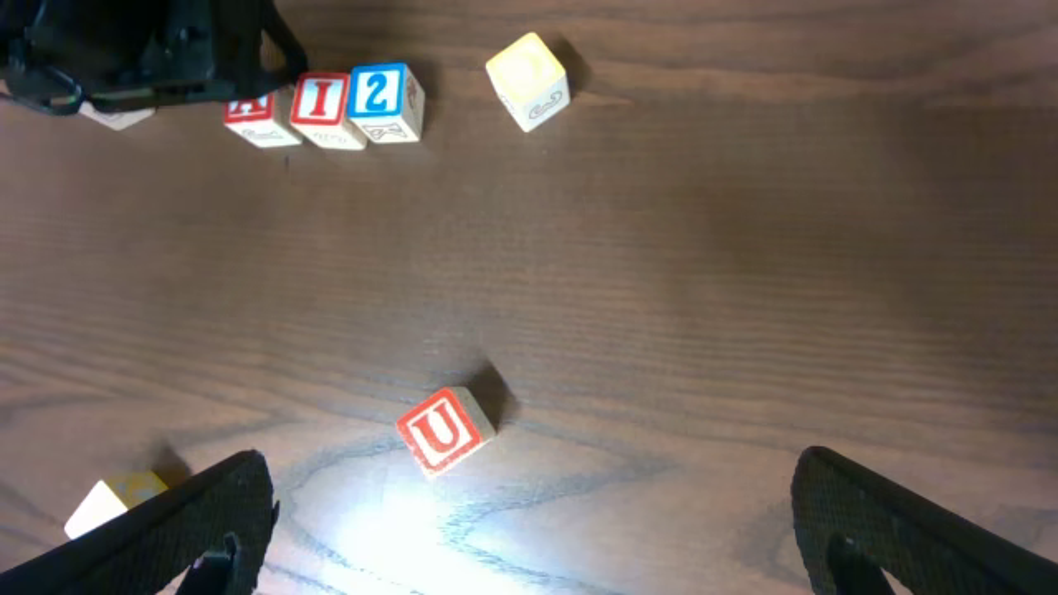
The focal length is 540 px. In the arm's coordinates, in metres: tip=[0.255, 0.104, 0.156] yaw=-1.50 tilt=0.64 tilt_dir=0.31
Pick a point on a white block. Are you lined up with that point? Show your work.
White block: at (387, 98)
Going straight down, the gripper lands at: (585, 434)
Gap right in the picture ≈ -0.095 m
Gap up in the picture ≈ 0.164 m
Picture right, in the arm's axes = (cos(yaw), sin(yaw)) = (cos(-1.50), sin(-1.50)) = (0.071, -0.997)
Picture up, in the arm's axes = (-sin(yaw), cos(yaw)) = (0.997, 0.071)
Move = gap right × picture right + gap up × picture up = -0.095 × (0.071, -0.997) + 0.164 × (0.997, 0.071) = (0.157, 0.106) m
New position = tip + move = (0.255, 0.104) + (0.157, 0.106) = (0.412, 0.210) m
Length of the move = √(0.157² + 0.106²) = 0.189 m
Lined up (within 0.02 m)? 0.189 ≥ 0.02, so no
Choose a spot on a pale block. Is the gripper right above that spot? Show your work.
Pale block: at (119, 493)
Going straight down, the gripper lands at: (585, 434)
Gap right in the picture ≈ -0.232 m
Gap up in the picture ≈ -0.033 m
Picture right, in the arm's axes = (cos(yaw), sin(yaw)) = (cos(-1.50), sin(-1.50)) = (0.071, -0.997)
Picture up, in the arm's axes = (-sin(yaw), cos(yaw)) = (0.997, 0.071)
Move = gap right × picture right + gap up × picture up = -0.232 × (0.071, -0.997) + (-0.033) × (0.997, 0.071) = (-0.049, 0.229) m
New position = tip + move = (0.255, 0.104) + (-0.049, 0.229) = (0.206, 0.333) m
Length of the move = √((-0.049)² + 0.229²) = 0.234 m
Lined up (within 0.02 m)? 0.234 ≥ 0.02, so no
